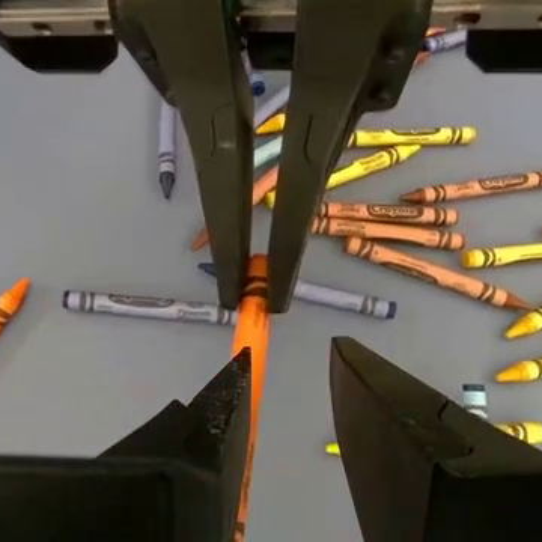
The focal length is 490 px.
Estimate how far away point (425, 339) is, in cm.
22.3
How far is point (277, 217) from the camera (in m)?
0.124
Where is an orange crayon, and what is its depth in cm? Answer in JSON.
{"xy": [411, 265], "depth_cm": 23.1}
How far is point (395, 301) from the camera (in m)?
0.230
